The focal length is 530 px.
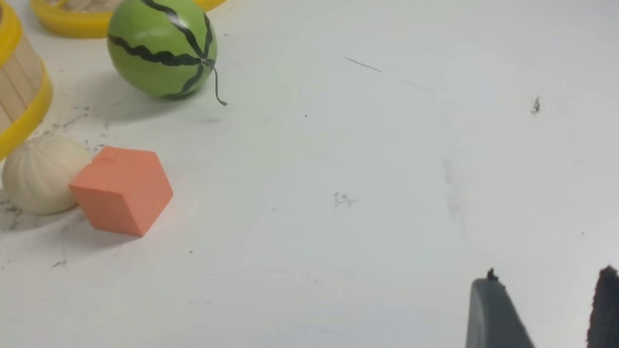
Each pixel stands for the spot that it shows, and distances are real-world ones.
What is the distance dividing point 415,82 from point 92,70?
11.00 inches

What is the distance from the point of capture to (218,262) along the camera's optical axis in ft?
0.950

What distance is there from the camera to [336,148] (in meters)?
0.348

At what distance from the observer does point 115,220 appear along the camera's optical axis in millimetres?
310

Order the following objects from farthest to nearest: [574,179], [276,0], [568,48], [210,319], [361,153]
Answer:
[276,0], [568,48], [361,153], [574,179], [210,319]

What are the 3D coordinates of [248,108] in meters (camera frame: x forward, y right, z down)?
(0.399, -0.046, -0.049)

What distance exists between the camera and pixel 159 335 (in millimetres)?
260

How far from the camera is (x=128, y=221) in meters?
0.306

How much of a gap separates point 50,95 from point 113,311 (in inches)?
9.55

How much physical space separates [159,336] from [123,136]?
0.181 meters

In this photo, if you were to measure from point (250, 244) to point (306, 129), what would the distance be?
0.106 m

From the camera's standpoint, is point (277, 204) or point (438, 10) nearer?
point (277, 204)

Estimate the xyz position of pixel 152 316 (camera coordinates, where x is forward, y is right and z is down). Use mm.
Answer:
(269, -79, 72)

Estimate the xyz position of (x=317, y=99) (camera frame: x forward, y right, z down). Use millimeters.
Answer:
(394, 6, -55)

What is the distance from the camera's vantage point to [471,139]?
0.337 meters

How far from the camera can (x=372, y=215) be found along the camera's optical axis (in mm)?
300

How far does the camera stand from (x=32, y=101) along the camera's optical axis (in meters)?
0.414

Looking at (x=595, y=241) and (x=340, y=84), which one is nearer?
(x=595, y=241)

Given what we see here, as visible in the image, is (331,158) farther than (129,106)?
No

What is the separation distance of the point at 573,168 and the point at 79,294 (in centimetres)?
28.6

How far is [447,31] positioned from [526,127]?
0.142 meters

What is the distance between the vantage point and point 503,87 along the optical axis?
1.227 feet

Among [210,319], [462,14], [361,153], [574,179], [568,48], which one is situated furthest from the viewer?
[462,14]
